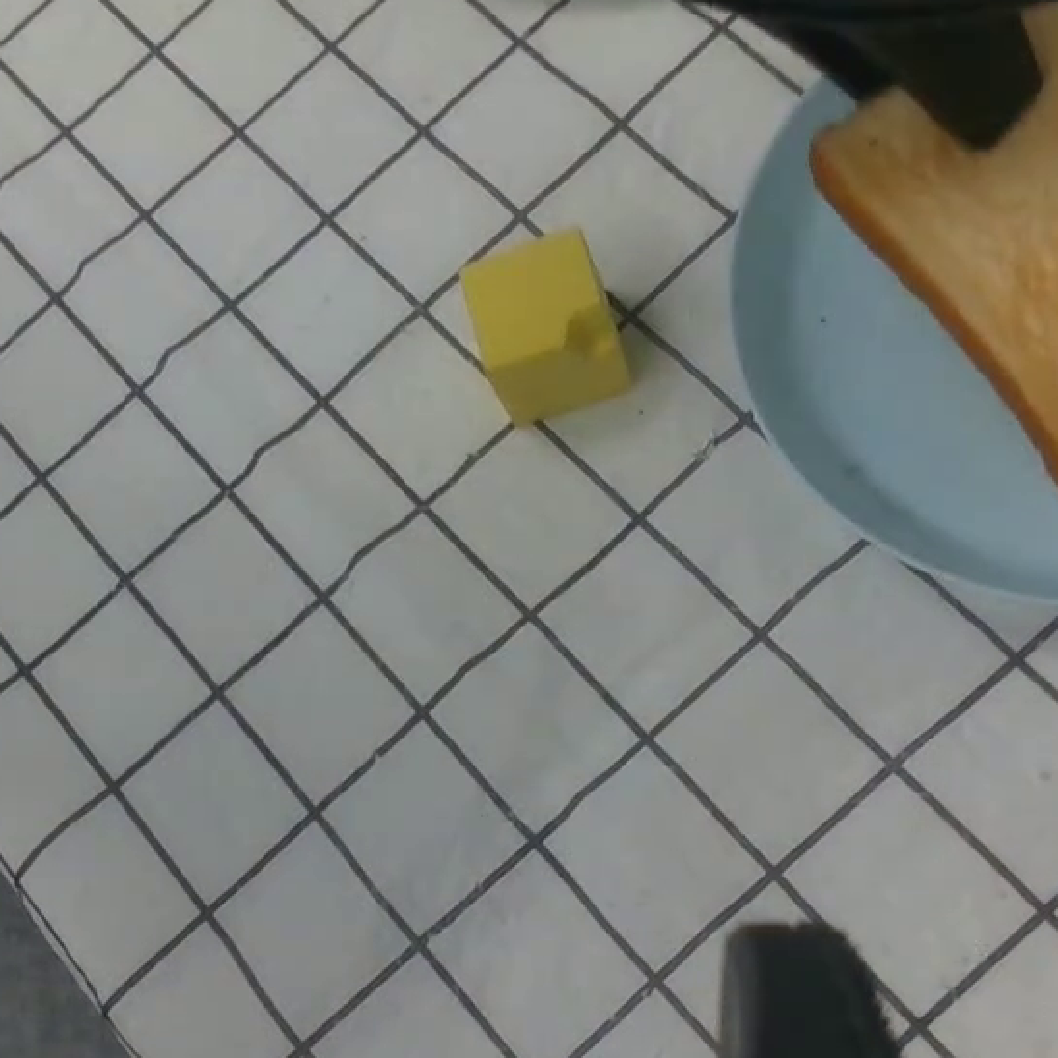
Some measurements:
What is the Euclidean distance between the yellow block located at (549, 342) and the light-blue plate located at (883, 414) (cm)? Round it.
9 centimeters
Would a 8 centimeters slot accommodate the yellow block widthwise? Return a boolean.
true
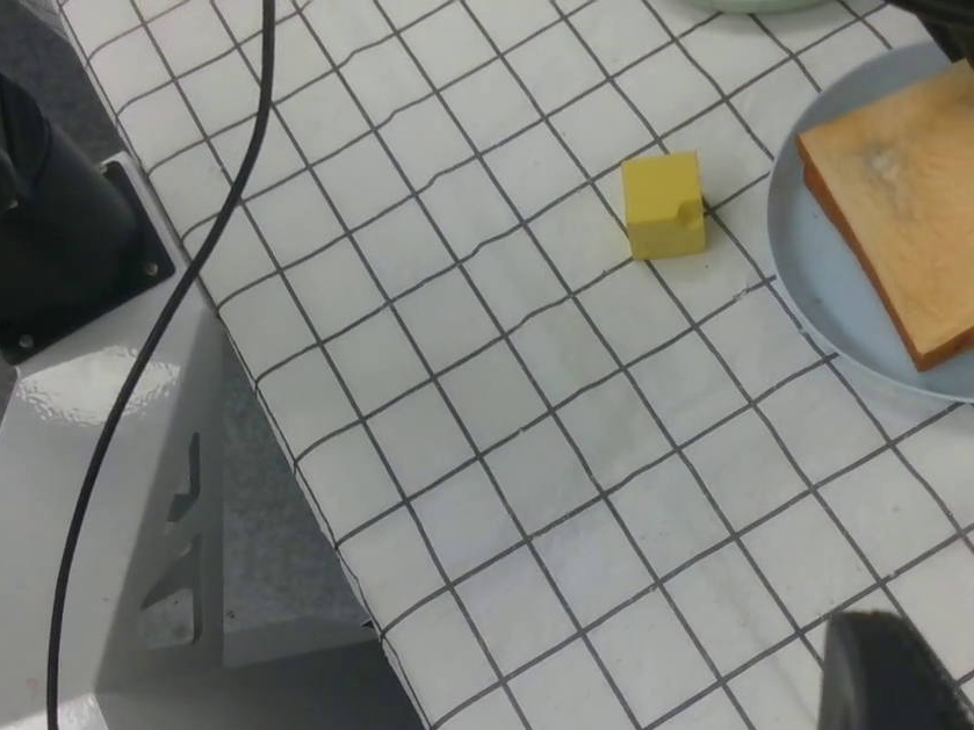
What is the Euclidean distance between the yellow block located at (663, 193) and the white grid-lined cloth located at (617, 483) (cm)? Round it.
14 centimeters
